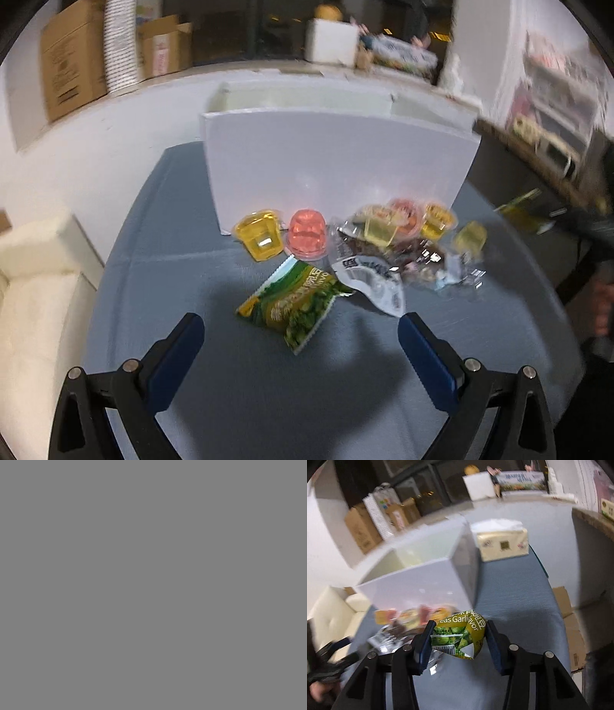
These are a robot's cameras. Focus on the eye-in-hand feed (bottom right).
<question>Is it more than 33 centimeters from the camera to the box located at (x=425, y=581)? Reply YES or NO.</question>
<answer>NO</answer>
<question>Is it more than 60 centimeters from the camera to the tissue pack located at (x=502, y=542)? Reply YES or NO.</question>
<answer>NO</answer>
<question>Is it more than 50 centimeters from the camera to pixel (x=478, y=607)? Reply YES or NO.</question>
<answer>NO</answer>
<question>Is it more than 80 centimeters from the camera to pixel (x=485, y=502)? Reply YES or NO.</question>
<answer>NO</answer>
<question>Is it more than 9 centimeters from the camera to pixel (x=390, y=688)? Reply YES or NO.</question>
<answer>YES</answer>
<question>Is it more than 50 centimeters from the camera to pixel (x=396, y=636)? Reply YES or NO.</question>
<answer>NO</answer>
